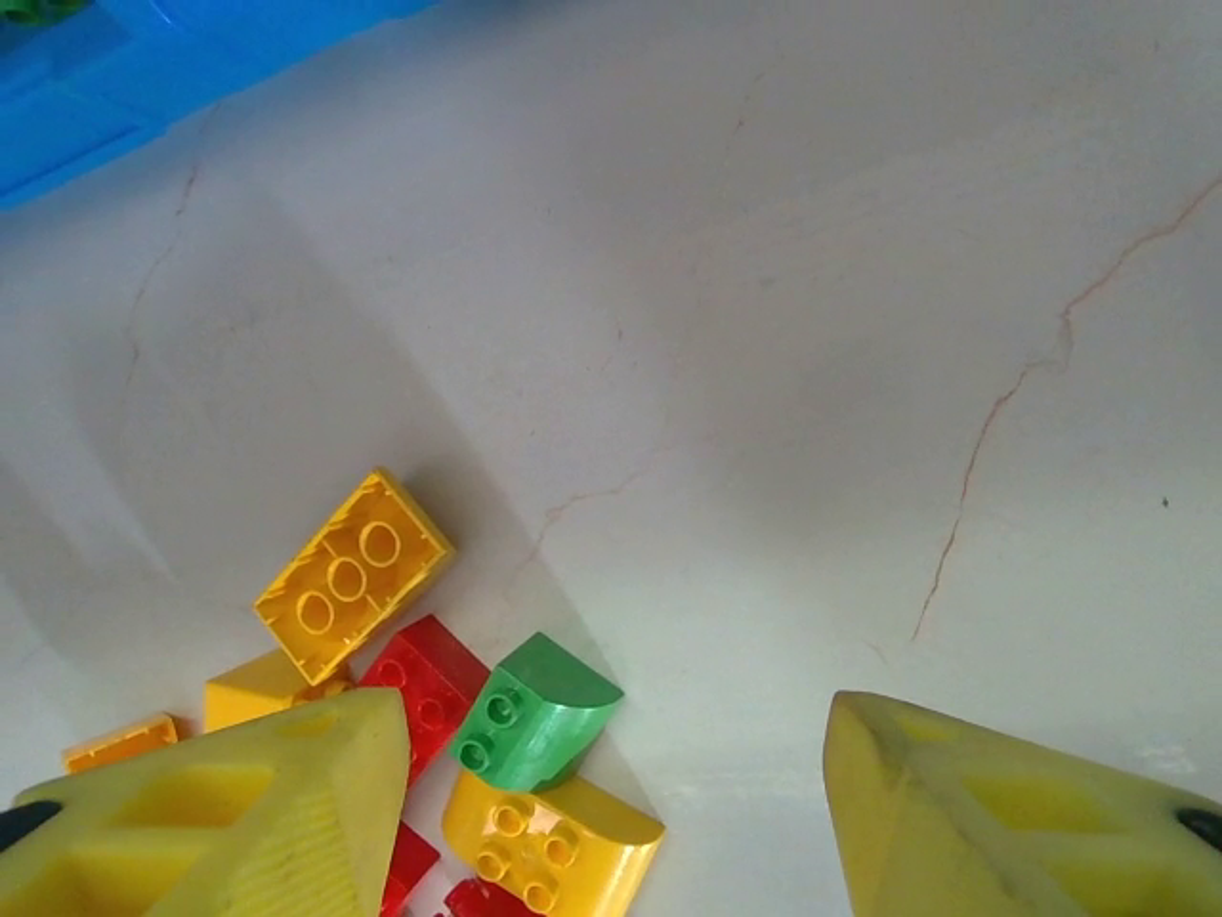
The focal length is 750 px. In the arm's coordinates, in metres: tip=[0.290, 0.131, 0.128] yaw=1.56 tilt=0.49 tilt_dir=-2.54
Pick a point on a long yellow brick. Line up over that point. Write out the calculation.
Long yellow brick: at (354, 554)
Spot straight below the gripper: (739, 554)
Gap right in the image ~ -0.107 m
Gap up in the image ~ -0.003 m
Image right, in the arm's axes = (cos(yaw), sin(yaw)) = (cos(1.56), sin(1.56)) = (0.011, 1.000)
Image up, in the arm's axes = (-sin(yaw), cos(yaw)) = (-1.000, 0.011)
Move = gap right * image right + gap up * image up = -0.107 * (0.011, 1.000) + (-0.003) * (-1.000, 0.011) = (0.002, -0.107) m
Target = tip + move = (0.290, 0.131) + (0.002, -0.107) = (0.292, 0.024) m
Length of the move = sqrt(0.002**2 + (-0.107)**2) = 0.107 m
Lined up before the move (within 0.02 m)? 0.107 >= 0.02, so no
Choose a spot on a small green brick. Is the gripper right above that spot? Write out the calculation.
Small green brick: at (535, 711)
Spot straight below the gripper: (739, 554)
Gap right in the image ~ -0.049 m
Gap up in the image ~ -0.040 m
Image right, in the arm's axes = (cos(yaw), sin(yaw)) = (cos(1.56), sin(1.56)) = (0.011, 1.000)
Image up, in the arm's axes = (-sin(yaw), cos(yaw)) = (-1.000, 0.011)
Move = gap right * image right + gap up * image up = -0.049 * (0.011, 1.000) + (-0.040) * (-1.000, 0.011) = (0.039, -0.049) m
Target = tip + move = (0.290, 0.131) + (0.039, -0.049) = (0.329, 0.082) m
Length of the move = sqrt(0.039**2 + (-0.049)**2) = 0.063 m
Lined up (within 0.02 m)? 0.063 >= 0.02, so no
